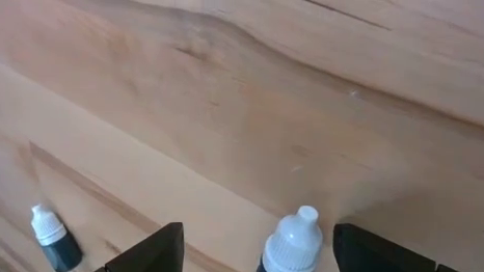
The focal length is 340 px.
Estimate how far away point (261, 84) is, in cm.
9.9
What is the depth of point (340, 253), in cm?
11.1
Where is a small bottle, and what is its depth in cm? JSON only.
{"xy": [287, 266], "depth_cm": 10.8}
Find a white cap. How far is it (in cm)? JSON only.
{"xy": [294, 242], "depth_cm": 10.5}
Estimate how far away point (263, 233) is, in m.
0.130
